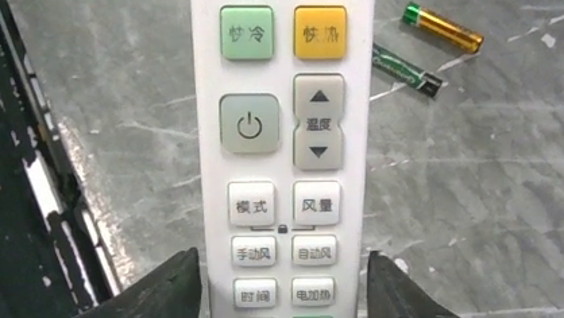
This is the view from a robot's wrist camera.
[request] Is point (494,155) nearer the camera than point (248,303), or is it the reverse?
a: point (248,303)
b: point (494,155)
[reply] a
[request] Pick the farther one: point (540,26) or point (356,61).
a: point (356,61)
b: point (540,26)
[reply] b
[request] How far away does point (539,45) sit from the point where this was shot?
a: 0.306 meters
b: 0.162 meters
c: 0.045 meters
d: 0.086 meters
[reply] a
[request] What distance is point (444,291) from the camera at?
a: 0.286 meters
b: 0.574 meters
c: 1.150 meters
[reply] a
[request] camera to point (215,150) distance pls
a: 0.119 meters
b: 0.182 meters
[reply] a
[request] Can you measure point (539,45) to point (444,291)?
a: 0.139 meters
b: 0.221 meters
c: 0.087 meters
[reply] a
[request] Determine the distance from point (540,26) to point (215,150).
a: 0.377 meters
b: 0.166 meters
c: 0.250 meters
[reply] c
